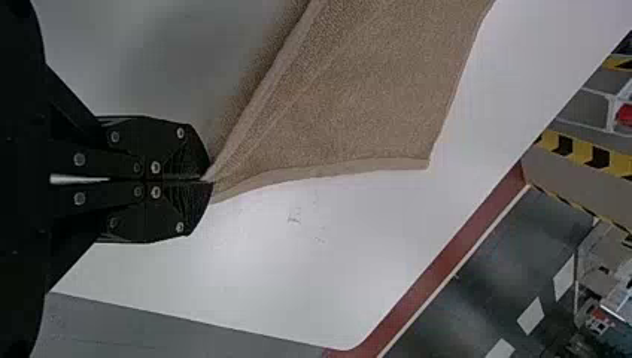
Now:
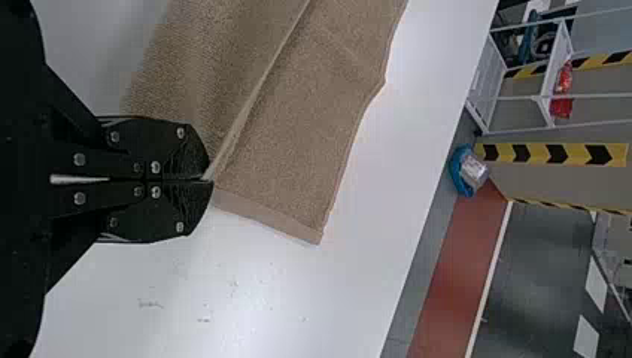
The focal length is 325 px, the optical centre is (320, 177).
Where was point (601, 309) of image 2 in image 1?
[557, 298]
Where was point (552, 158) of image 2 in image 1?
[592, 161]
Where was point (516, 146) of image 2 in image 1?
[562, 138]
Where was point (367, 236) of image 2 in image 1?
[438, 206]
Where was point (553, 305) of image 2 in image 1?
[519, 282]
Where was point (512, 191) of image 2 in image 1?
[535, 179]
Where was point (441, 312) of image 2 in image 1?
hidden
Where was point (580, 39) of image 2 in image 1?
out of view
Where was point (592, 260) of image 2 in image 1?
[572, 257]
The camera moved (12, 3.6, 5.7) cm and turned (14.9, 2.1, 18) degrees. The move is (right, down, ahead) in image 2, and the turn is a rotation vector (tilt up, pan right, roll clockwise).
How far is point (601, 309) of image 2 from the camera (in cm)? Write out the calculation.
Match in image 1: (557, 298)
Lens distortion: small
With the camera's turn undone = (557, 298) rotated by (-14.9, -2.1, -18) degrees = (604, 310)
Shift in x = 604 - 601 = 3 px, too small to triangulate
Estimated depth: about 607.7 cm
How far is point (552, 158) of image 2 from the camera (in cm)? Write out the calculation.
Match in image 1: (592, 161)
Lens distortion: small
With the camera's turn undone = (592, 161) rotated by (-14.9, -2.1, -18) degrees = (565, 165)
Shift in x = 565 - 552 = 13 px
Pixels from centre = 565 - 320 = 245 px
Depth = (focal length * move right - pixels from centre * move ahead) / shift = (325 * 12 - 245 * 5.7) / 13 = (3900 - 1396.5) / 13 = 2503.5 / 13 = 192.6 cm
